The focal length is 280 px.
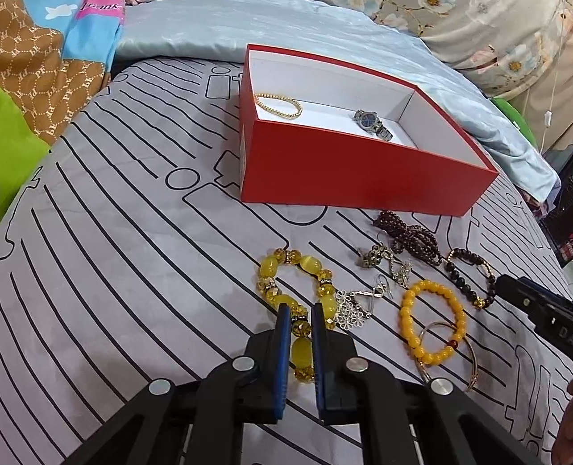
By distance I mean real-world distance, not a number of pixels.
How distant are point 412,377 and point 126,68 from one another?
1.607ft

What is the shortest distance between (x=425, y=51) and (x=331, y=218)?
1.186 m

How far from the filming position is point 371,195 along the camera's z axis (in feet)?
0.665

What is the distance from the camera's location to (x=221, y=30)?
0.359 metres

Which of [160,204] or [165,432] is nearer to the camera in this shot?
[165,432]

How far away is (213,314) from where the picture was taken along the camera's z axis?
0.140m

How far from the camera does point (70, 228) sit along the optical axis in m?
0.142

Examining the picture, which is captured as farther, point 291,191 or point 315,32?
point 315,32

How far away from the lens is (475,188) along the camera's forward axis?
8.30 inches

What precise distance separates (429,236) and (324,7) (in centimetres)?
106.2

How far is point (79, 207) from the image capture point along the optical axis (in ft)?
0.500

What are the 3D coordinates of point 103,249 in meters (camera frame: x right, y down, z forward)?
(-0.113, 0.010, 0.142)

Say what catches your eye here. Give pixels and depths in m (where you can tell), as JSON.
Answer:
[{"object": "yellow bracelet", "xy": [296, 294]}, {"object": "red box", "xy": [358, 173], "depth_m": 0.181}, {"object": "bed", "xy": [122, 262], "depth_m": 0.141}]

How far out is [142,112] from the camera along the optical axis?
23.2cm

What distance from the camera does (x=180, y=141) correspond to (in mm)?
217

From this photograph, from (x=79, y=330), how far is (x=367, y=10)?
4.349ft

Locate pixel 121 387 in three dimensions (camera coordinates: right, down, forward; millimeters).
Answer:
(-84, 76, 103)

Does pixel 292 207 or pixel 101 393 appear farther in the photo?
pixel 292 207
